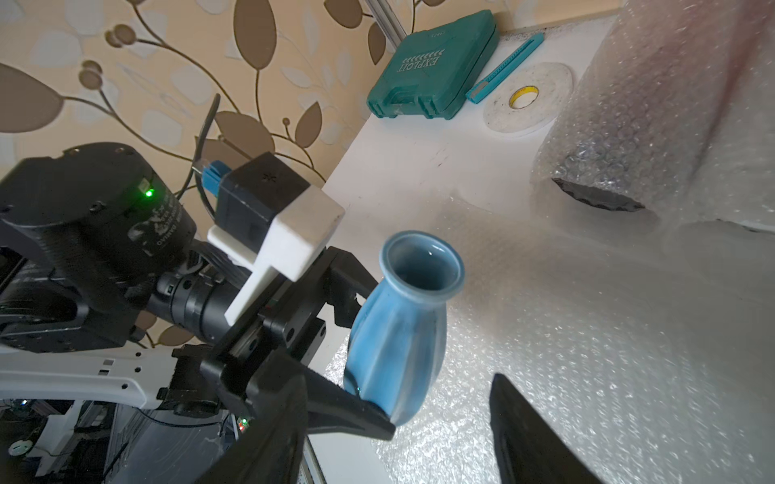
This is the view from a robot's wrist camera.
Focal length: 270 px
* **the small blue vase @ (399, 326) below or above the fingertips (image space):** above
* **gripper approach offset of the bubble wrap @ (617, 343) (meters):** 0.11
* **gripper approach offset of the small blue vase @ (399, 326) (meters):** 0.03
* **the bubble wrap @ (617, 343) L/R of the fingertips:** right
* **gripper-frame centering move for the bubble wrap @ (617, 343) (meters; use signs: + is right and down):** 0.19, 0.09
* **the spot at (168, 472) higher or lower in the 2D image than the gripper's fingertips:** lower
